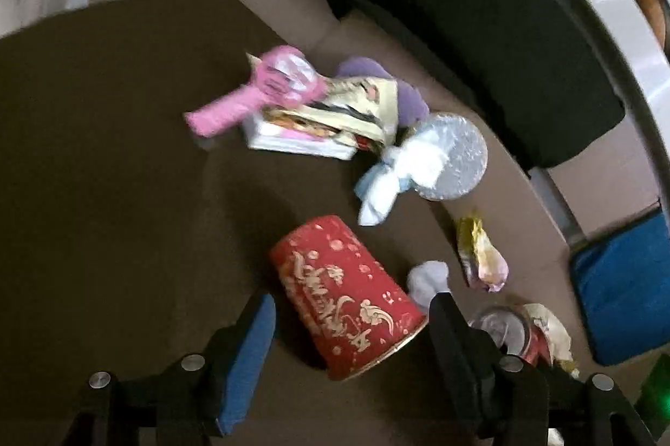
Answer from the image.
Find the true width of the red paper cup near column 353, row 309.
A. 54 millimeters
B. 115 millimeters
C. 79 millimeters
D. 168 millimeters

A

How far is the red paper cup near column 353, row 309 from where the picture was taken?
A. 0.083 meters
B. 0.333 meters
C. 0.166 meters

C

